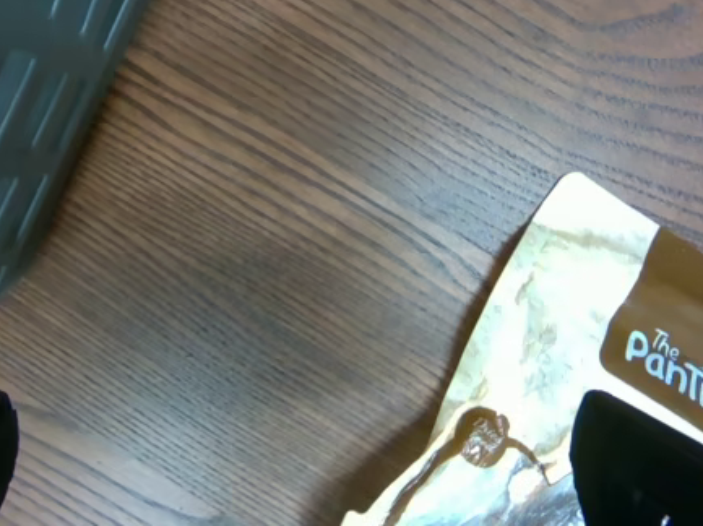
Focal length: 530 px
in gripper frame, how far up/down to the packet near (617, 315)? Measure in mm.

Down: 44 millimeters.

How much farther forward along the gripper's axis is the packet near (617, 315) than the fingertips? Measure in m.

0.096 meters.

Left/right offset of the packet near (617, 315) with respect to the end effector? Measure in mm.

Right: 128 millimeters.

